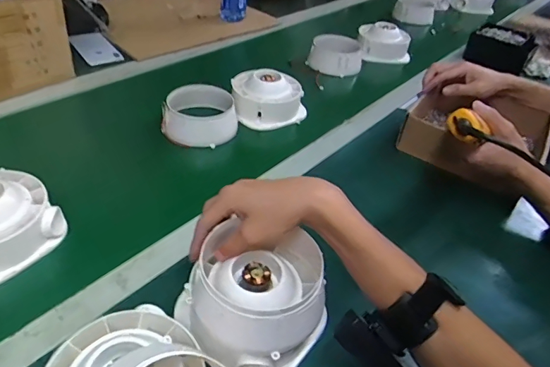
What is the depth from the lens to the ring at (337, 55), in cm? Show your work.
Edge pixels: (306, 59), (362, 59)
Real span across the line of sight ≈ 13.1 cm
Apparent span = 362 - 306 = 56 px
Focal length ≈ 420 px
Distance from the camera = focal length × real span / apparent span = 420 × 13.1 / 56 = 98.2 cm
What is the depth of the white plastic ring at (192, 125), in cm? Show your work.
Edge pixels: (161, 119), (237, 119)
Real span across the line of sight ≈ 13.2 cm
Apparent span = 237 - 161 = 76 px
Distance from the camera = focal length × real span / apparent span = 420 × 13.2 / 76 = 72.9 cm
